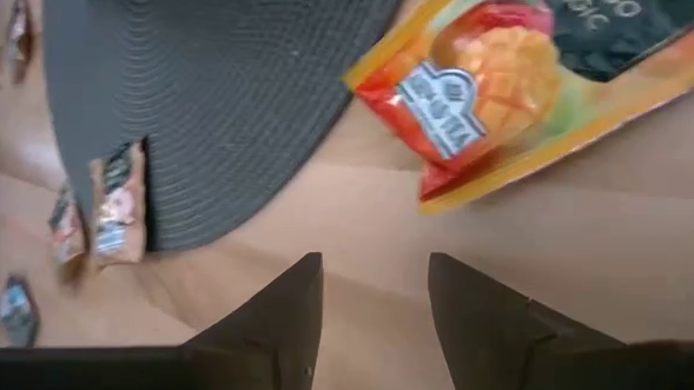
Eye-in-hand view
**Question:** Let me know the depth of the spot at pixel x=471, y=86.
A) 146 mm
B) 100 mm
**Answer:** B)

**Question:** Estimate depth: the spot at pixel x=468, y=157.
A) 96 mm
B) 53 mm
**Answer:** A)

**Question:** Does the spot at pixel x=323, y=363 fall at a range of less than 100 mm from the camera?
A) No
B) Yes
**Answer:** A)

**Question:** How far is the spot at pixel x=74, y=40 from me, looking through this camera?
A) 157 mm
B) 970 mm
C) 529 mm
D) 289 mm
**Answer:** D)

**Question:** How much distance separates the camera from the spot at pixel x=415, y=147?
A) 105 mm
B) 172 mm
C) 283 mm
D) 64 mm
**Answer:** A)

